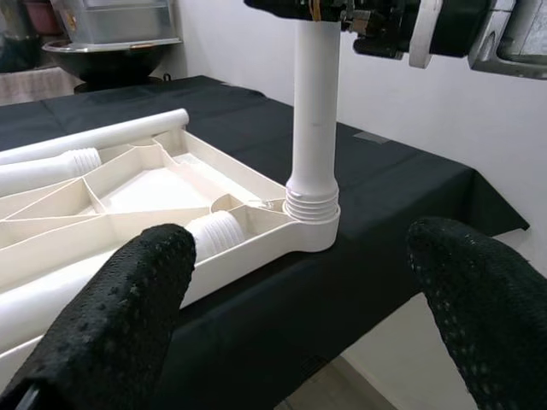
From this vantage point, how far off is point (261, 237) (metres)? approximately 0.285 meters
What depth would a depth sensor at the camera report for point (246, 316) (metres)? approximately 0.270 meters
Estimate how far from the lens point (211, 253) is. (in metres) approximately 0.270 meters
Give the depth of point (173, 313) relative to the camera. (in metres) approximately 0.086 meters
What's the 3D distance point (346, 266) to point (446, 140) (metres)? approximately 0.299 meters
